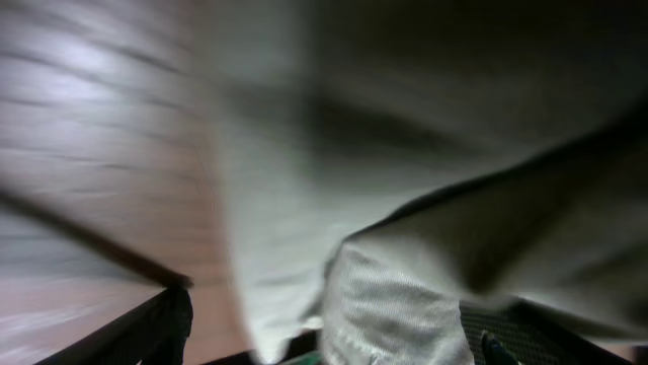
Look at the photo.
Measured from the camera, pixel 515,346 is 2.8 inches away.
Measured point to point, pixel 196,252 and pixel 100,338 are 1.0 inches apart.
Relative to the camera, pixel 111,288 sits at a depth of 3.1 inches.
